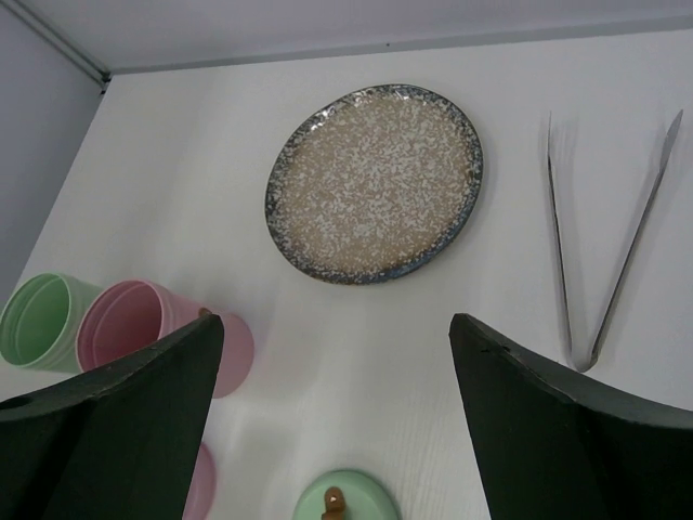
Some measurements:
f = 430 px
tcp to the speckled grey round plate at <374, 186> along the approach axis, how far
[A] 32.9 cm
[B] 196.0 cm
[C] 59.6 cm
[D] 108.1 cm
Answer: A
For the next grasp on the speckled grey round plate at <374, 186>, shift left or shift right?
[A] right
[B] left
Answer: A
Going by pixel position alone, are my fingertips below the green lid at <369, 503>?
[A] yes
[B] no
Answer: B
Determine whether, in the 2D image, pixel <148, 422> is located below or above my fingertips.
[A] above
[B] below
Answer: B
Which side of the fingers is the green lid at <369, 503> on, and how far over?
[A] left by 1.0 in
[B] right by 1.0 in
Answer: B
